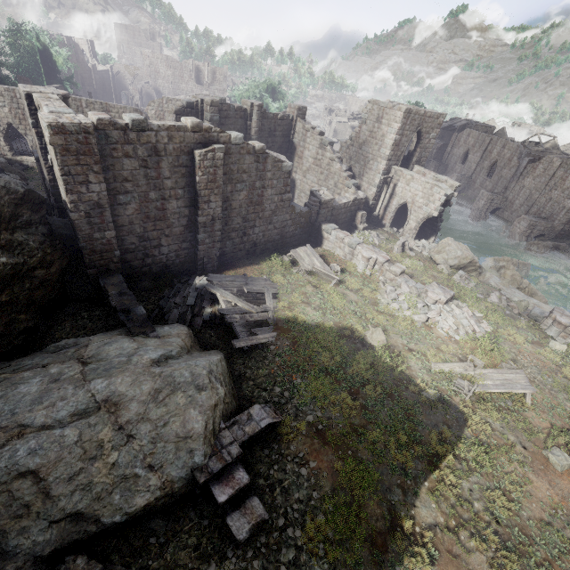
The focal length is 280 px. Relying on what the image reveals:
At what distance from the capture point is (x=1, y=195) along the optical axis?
9344 mm

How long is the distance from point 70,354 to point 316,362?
867 cm

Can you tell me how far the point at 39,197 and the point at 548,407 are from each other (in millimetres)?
21463

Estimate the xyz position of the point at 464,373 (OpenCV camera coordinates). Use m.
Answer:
(7.52, 3.71, 11.95)

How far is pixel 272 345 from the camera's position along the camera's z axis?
12.3 meters

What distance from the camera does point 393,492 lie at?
8125 millimetres

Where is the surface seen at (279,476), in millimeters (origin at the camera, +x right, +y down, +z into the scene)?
(-164, 5445, 8086)

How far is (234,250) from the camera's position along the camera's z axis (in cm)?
1752

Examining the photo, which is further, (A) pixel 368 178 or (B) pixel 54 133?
(A) pixel 368 178

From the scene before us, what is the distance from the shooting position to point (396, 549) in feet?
22.6

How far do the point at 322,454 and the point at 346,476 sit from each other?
0.95m

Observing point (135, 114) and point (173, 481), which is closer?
point (173, 481)

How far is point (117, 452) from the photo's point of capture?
698cm

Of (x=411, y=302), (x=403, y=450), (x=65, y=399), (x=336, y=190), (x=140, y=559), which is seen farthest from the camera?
(x=336, y=190)

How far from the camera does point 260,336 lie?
12.3 m

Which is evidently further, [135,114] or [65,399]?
[135,114]

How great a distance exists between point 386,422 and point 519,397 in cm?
625

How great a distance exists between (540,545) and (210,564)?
8483mm

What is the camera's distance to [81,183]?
1030cm

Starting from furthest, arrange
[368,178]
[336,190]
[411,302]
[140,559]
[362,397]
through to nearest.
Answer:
[368,178], [336,190], [411,302], [362,397], [140,559]

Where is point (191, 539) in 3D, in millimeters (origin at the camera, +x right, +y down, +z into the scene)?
(-2224, 6019, 6746)

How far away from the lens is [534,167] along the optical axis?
4041 cm

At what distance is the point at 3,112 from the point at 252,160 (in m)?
26.8
